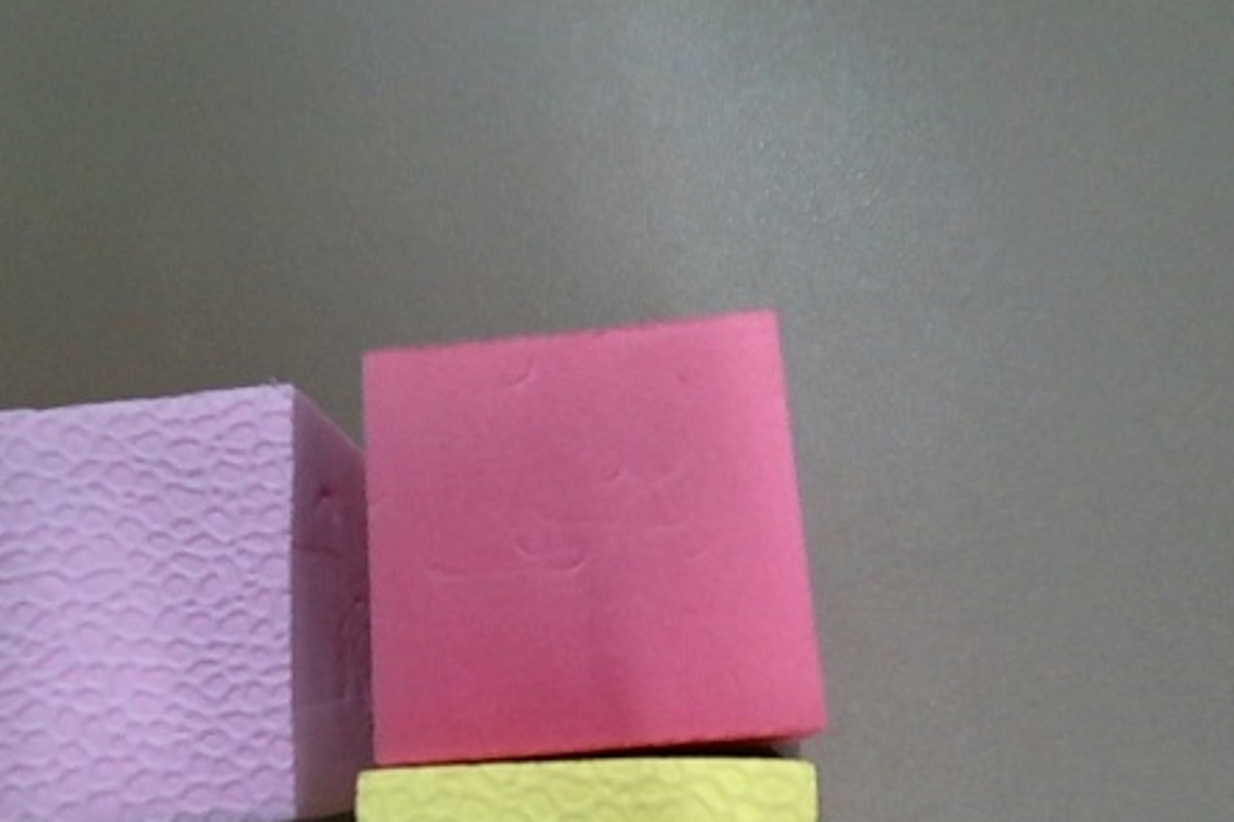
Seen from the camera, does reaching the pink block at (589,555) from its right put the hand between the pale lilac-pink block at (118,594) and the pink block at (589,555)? no
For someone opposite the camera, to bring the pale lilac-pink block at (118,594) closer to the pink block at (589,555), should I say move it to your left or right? left
